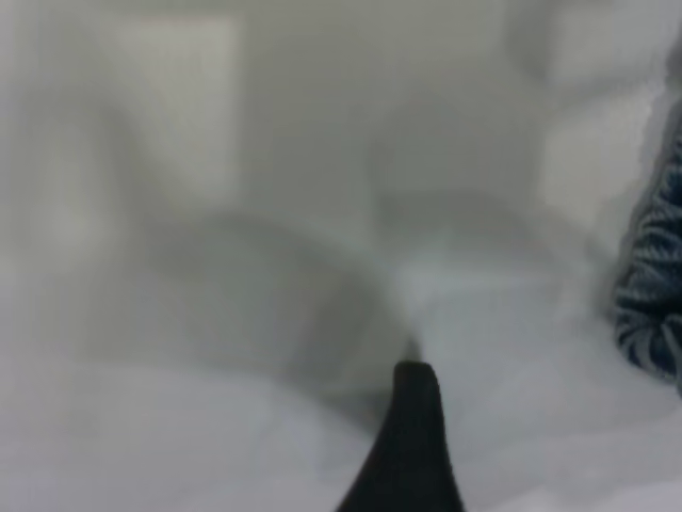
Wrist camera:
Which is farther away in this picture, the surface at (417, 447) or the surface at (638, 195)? Measured from the camera, the farther of the surface at (417, 447) and the surface at (638, 195) is the surface at (638, 195).
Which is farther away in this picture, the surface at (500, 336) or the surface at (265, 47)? Measured from the camera, the farther of the surface at (500, 336) and the surface at (265, 47) is the surface at (500, 336).
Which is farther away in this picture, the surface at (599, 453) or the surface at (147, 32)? Measured from the camera, the farther of the surface at (599, 453) and the surface at (147, 32) is the surface at (599, 453).
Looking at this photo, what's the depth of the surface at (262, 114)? From where the picture was taken, the surface at (262, 114) is about 9.9 centimetres away.
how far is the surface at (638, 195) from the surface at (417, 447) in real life distance from the surface at (417, 447) to the surface at (638, 195) is roughly 6.2 centimetres
